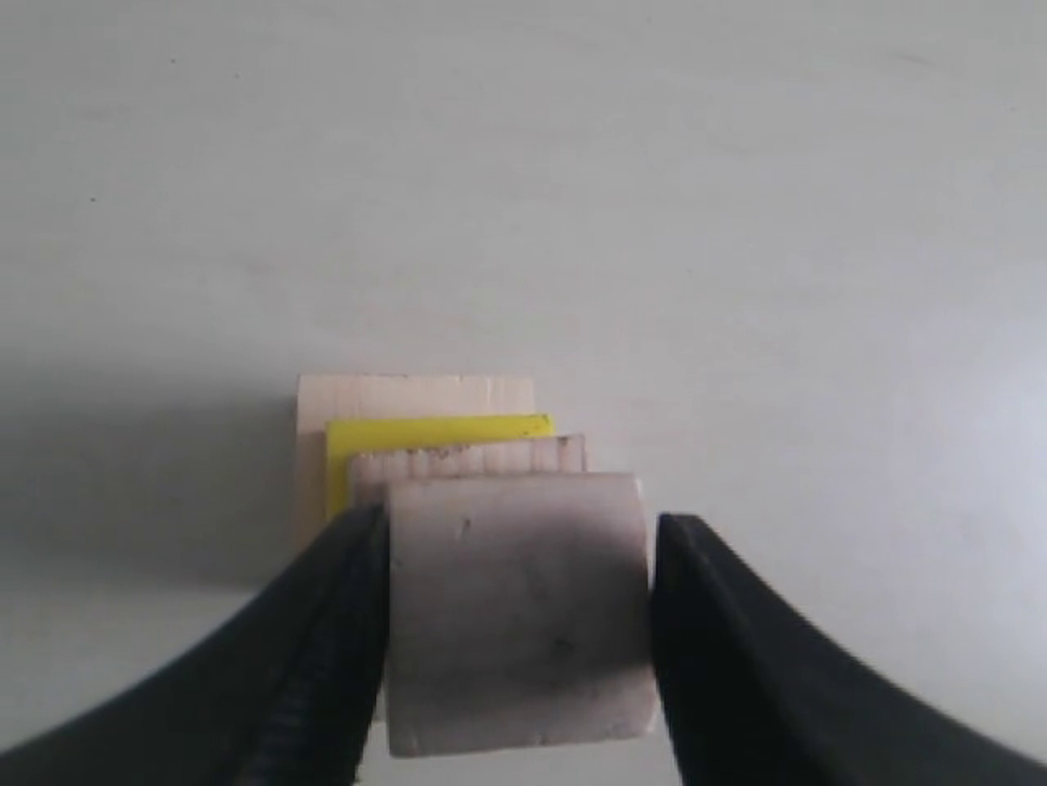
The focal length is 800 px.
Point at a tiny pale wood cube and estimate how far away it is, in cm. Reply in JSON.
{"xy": [517, 585], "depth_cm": 9.9}
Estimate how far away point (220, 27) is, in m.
0.358
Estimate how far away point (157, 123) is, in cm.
34.5
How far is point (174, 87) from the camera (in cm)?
34.9
